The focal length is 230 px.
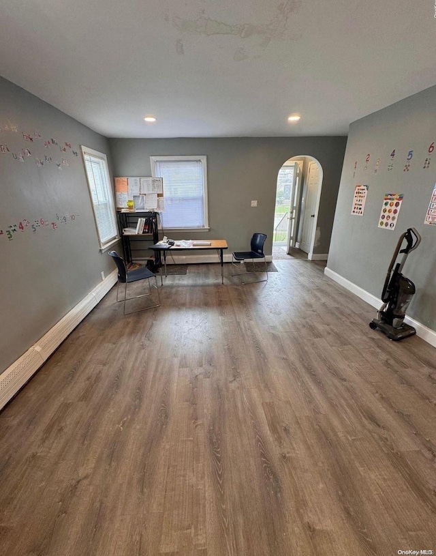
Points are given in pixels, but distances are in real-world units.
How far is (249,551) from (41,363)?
7.09ft

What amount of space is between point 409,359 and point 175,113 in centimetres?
379

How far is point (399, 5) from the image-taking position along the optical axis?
48.1 inches

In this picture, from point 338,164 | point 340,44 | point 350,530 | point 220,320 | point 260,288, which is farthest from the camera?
point 338,164

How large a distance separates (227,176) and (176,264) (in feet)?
7.01

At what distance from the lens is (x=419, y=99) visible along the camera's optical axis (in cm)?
233

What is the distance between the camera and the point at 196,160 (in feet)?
14.6

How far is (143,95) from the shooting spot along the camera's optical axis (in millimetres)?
2299

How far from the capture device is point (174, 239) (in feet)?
16.1

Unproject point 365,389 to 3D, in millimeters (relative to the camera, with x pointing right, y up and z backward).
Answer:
(1197, -907, -1829)

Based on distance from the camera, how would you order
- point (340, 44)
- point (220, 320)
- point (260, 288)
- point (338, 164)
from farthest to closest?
point (338, 164) > point (260, 288) > point (220, 320) > point (340, 44)

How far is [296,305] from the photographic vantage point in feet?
10.5

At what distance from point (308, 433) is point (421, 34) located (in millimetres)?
2708

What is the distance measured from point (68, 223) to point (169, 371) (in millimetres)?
2209

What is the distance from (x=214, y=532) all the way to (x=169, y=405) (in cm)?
77

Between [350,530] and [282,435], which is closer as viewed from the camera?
[350,530]

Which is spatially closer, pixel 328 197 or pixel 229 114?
pixel 229 114

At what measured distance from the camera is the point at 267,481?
1.26m

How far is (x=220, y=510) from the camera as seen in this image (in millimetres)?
1146

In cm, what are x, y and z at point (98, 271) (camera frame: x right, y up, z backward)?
(-190, 10, -358)

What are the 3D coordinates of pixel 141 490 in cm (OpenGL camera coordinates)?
(-42, -116, -123)

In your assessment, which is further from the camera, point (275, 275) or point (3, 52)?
point (275, 275)

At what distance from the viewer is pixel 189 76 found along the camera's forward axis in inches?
76.3
